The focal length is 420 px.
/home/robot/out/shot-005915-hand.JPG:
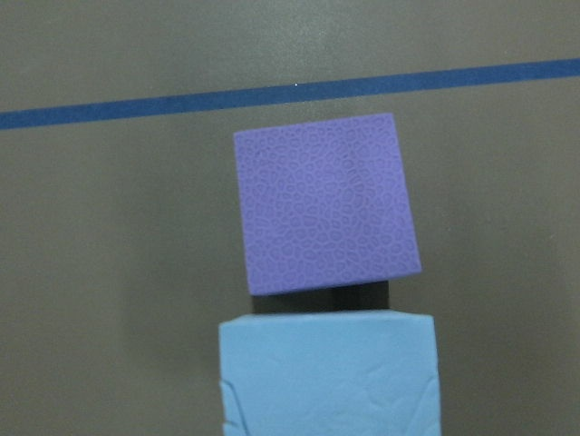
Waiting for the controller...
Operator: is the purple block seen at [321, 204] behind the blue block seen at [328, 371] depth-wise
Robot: Yes.
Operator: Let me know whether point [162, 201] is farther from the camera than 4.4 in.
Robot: Yes.
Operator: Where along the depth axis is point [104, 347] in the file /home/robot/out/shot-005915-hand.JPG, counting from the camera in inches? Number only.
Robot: 7.9
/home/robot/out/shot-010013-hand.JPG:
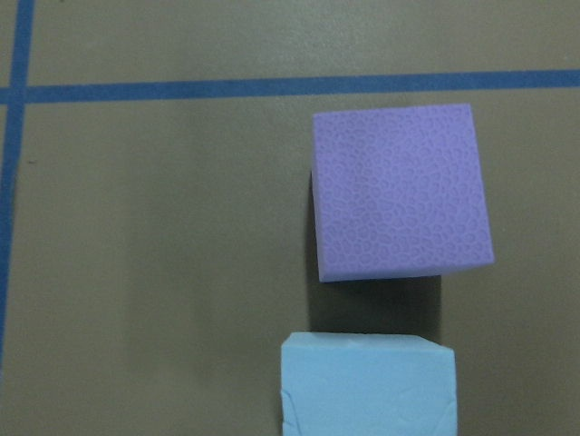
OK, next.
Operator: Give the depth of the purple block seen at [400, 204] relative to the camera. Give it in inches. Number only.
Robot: 5.9
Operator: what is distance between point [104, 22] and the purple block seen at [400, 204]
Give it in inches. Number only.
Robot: 7.6
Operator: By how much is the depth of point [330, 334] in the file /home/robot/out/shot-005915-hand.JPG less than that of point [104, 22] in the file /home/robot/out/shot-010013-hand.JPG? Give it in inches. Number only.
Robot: 4.1
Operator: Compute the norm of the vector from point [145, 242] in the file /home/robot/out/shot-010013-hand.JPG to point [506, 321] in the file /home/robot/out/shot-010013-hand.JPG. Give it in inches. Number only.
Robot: 7.1
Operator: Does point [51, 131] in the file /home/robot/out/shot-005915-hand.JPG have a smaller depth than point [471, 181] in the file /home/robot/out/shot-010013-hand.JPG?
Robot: No.
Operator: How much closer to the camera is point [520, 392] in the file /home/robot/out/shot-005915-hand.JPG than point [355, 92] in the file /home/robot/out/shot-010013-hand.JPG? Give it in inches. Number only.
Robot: 1.2
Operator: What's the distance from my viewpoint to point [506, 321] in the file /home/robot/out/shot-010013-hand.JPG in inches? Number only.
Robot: 7.9
